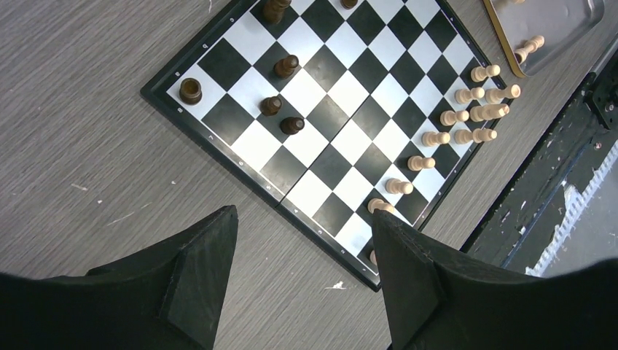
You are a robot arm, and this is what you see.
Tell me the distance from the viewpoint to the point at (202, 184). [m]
About 0.272 metres
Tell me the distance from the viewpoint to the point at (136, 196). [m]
About 0.255 metres
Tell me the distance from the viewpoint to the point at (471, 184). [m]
About 0.377 metres
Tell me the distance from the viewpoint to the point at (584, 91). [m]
About 0.437 metres
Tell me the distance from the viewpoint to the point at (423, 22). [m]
About 0.321 metres
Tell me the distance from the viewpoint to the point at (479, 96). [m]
About 0.319 metres
